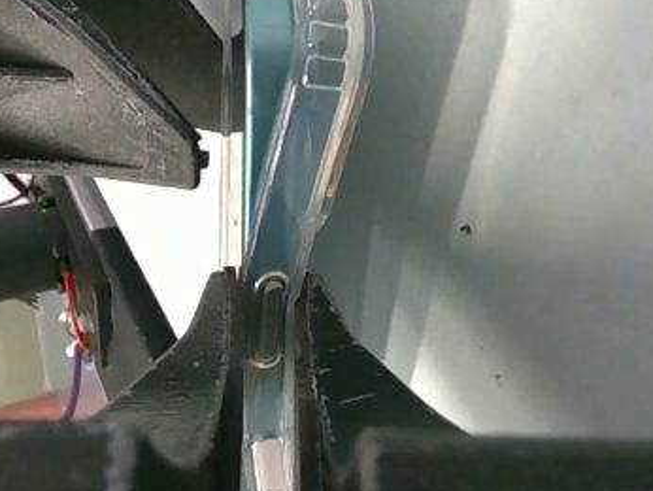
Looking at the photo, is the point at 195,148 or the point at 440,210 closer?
the point at 440,210

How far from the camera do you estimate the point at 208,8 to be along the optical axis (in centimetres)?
21.3

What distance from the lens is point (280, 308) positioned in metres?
0.124

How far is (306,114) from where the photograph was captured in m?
0.105

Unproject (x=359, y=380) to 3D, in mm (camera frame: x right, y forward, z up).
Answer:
(4, 91, -16)

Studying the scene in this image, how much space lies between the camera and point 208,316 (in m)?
0.114

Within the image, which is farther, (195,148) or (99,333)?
(99,333)

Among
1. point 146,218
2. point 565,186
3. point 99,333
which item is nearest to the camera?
point 565,186

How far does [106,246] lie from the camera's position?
42.5 centimetres

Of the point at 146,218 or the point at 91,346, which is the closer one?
the point at 146,218

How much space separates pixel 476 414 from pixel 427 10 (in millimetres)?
73

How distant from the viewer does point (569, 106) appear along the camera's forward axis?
10.3 centimetres

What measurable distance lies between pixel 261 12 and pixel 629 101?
51 mm

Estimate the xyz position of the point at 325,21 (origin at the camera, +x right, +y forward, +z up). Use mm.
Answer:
(0, 101, 31)

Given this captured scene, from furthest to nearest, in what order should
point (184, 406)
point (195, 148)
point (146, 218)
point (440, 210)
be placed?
point (146, 218) → point (195, 148) → point (440, 210) → point (184, 406)

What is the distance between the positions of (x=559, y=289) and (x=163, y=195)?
0.685 feet

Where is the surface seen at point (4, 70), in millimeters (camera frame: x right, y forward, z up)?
(-73, 162, 40)

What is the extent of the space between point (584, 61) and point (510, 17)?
15 millimetres

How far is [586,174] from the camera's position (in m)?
0.104

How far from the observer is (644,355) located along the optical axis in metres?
0.102

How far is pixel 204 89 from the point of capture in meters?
0.188

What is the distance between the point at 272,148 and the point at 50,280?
42.1 cm

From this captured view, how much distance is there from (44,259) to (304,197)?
41.1 centimetres
